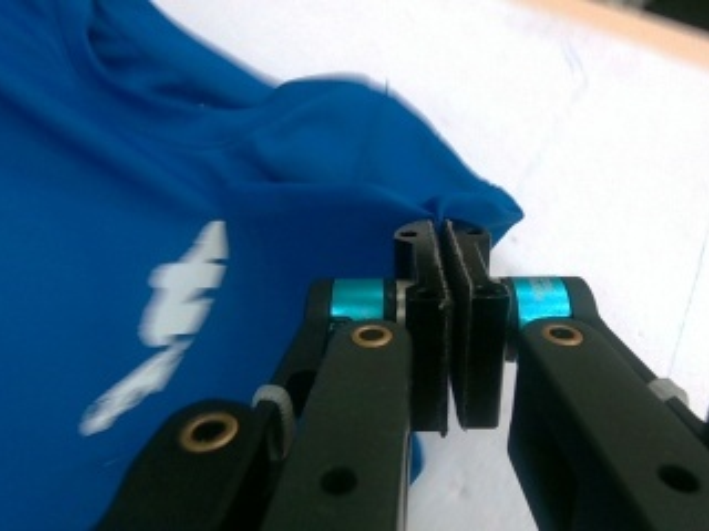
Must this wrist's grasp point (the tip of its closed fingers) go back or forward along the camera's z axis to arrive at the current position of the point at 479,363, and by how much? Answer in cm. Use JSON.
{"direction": "back", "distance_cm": 2.6}

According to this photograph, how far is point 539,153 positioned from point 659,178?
51mm

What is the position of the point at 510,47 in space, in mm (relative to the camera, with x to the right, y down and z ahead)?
(84, -117, 250)

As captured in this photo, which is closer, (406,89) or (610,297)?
(610,297)

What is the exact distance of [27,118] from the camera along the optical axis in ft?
0.667

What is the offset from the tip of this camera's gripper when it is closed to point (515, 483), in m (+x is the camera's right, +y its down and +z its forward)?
(0.027, 0.053, 0.016)

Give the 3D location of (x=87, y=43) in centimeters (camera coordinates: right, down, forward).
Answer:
(-11.4, -9.6, 21.4)

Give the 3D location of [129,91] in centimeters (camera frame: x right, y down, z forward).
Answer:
(-9.3, -7.3, 20.7)

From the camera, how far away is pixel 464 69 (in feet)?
0.782

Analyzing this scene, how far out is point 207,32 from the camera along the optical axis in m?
0.257

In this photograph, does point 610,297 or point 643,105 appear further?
point 643,105

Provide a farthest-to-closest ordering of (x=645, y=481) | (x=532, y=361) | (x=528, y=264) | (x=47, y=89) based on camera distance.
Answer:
(x=47, y=89) → (x=528, y=264) → (x=532, y=361) → (x=645, y=481)

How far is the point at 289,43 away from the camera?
0.824ft

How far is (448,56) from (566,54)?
0.064 metres

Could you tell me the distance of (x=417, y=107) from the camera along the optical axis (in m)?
0.220

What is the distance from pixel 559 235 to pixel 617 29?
0.557 ft

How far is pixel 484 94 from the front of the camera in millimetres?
227

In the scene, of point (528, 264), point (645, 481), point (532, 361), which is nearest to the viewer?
point (645, 481)

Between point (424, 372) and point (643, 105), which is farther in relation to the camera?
point (643, 105)

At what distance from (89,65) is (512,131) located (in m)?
0.185

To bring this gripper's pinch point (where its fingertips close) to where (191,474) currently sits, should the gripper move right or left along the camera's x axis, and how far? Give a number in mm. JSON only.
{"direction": "left", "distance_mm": 34}

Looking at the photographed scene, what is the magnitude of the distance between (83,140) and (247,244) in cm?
8.3

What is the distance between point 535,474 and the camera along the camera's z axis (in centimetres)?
7.2

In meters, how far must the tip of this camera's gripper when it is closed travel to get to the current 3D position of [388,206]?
0.053

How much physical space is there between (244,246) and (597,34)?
0.231 meters

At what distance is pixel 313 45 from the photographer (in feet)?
0.819

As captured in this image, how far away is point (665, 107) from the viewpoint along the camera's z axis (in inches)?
8.74
